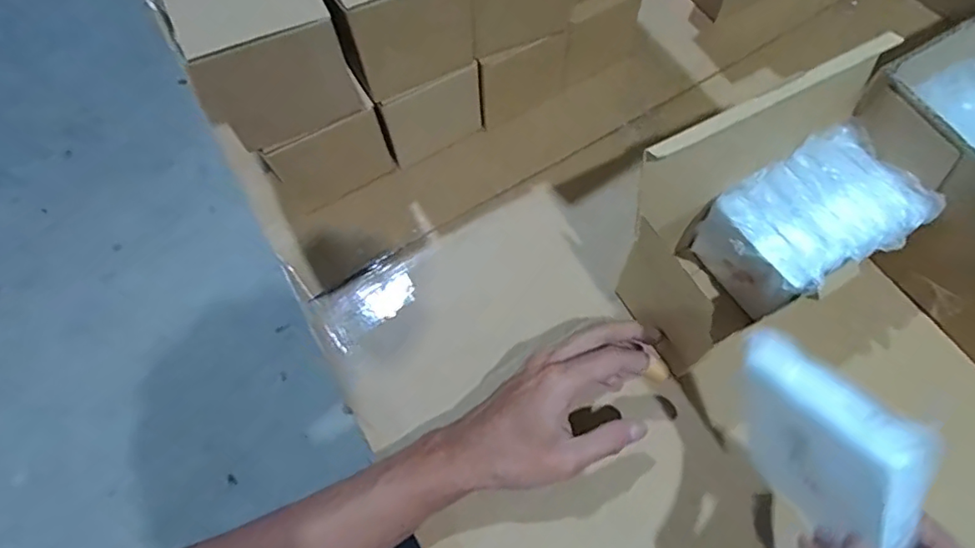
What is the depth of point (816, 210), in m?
0.40
